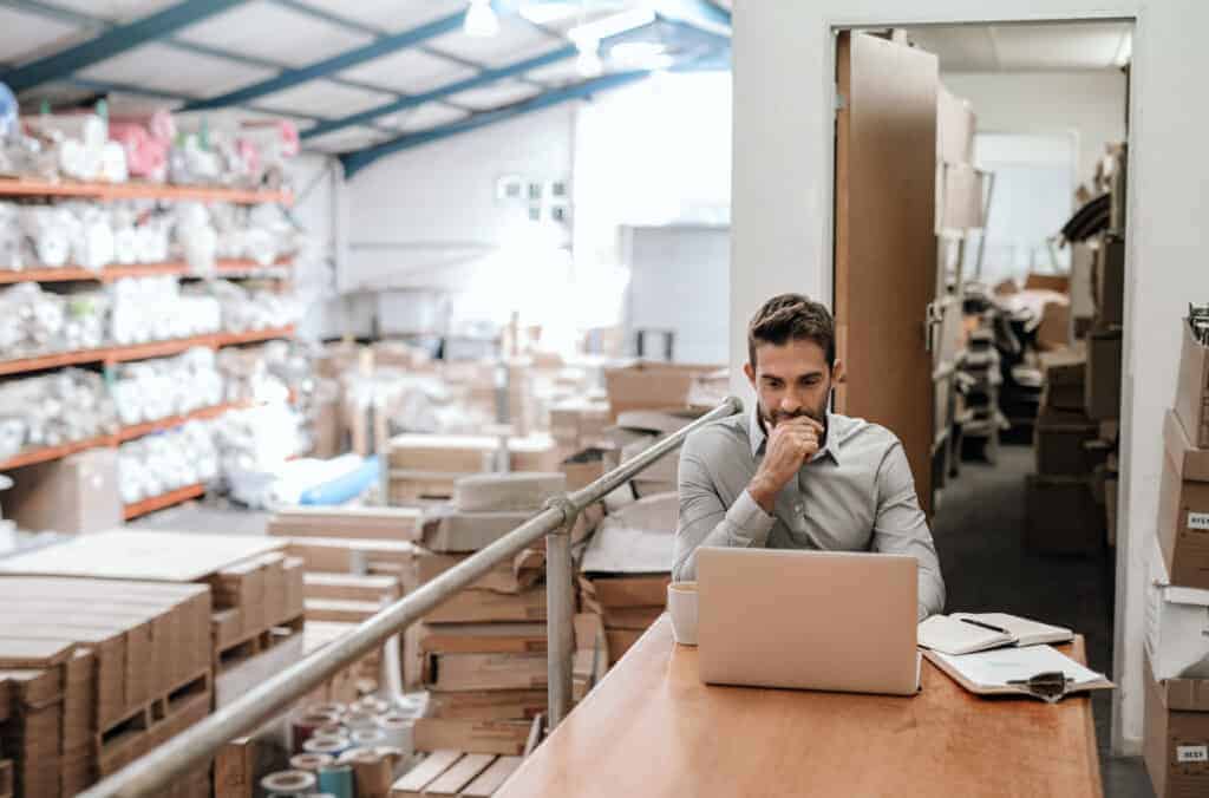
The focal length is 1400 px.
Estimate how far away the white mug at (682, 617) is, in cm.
238.3
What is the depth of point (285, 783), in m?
4.43
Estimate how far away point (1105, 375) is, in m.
6.12
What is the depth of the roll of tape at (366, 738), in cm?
509.8
